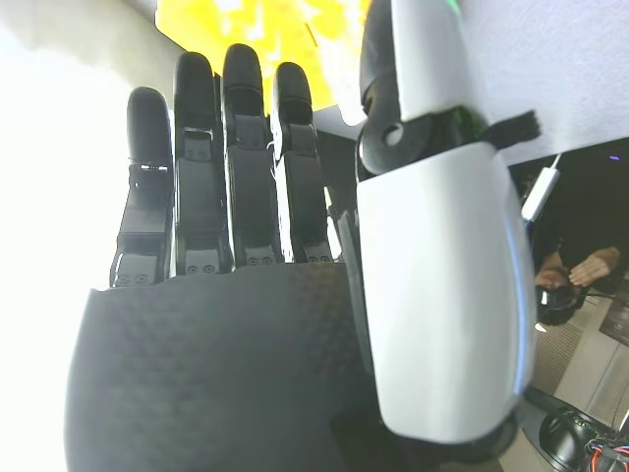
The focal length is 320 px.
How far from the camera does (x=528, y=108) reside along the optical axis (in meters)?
0.330

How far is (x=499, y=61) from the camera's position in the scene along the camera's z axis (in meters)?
0.263

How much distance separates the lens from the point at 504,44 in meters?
0.238

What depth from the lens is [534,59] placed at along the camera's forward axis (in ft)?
0.794

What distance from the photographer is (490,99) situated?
34.0 centimetres
